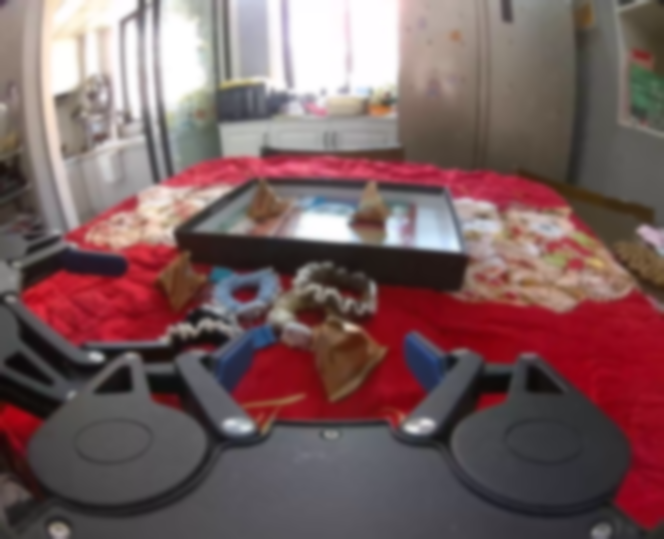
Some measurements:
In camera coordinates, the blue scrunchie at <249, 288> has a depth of 29.2 cm.
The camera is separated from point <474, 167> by 135.7 cm.
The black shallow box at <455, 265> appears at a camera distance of 26.5 cm.
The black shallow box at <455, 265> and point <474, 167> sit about 132.9 cm from each other.
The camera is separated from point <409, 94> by 130.1 cm.
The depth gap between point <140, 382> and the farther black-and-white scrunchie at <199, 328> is 13.4 cm.
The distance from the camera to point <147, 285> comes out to 30.2 cm.
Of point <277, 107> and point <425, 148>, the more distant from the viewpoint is point <277, 107>.
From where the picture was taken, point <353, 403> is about 18.0 cm away.
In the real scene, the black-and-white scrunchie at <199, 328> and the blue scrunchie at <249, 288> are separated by 9.6 cm, point to point.
